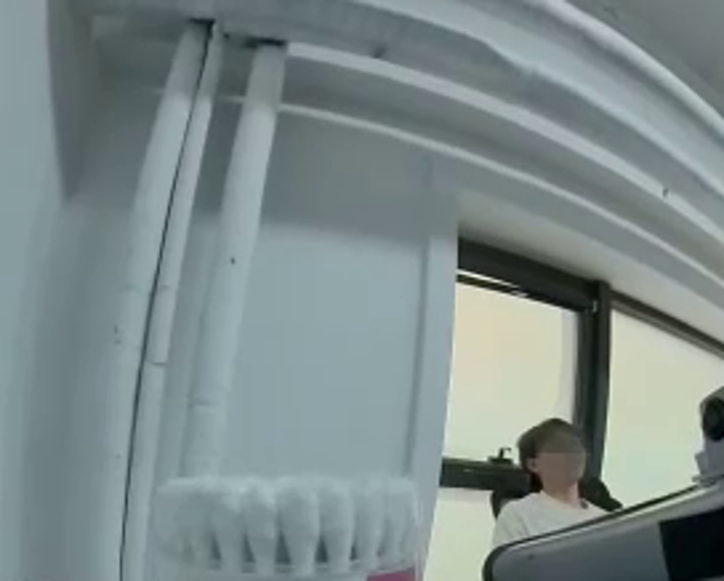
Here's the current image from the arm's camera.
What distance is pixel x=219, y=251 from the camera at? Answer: 873 millimeters
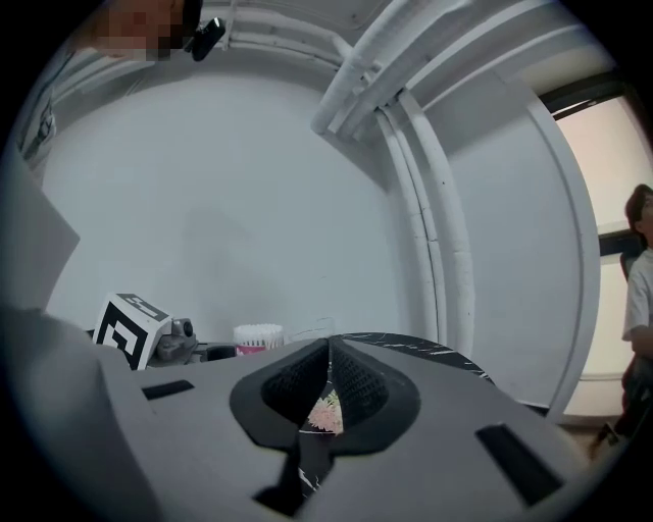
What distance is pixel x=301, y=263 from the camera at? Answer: 771 millimeters
